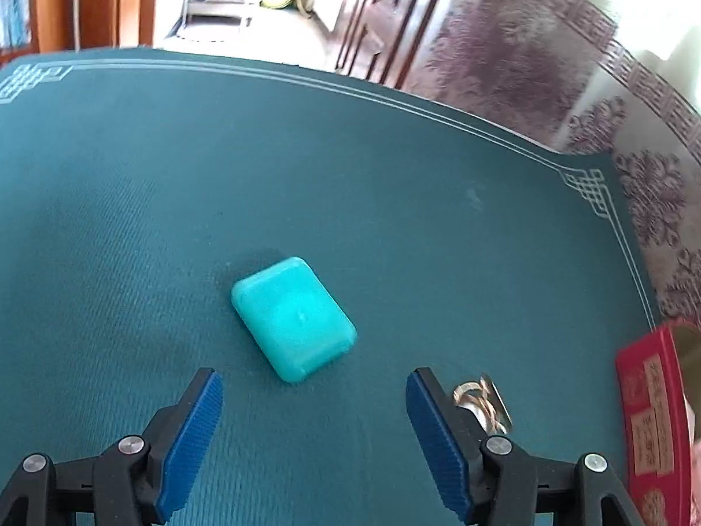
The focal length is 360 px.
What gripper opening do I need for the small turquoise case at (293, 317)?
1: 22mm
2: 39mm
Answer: 2: 39mm
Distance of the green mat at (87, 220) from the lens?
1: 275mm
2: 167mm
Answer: 2: 167mm
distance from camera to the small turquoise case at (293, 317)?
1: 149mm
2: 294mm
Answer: 1: 149mm
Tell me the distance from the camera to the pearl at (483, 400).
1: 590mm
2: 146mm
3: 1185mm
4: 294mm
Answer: 2: 146mm
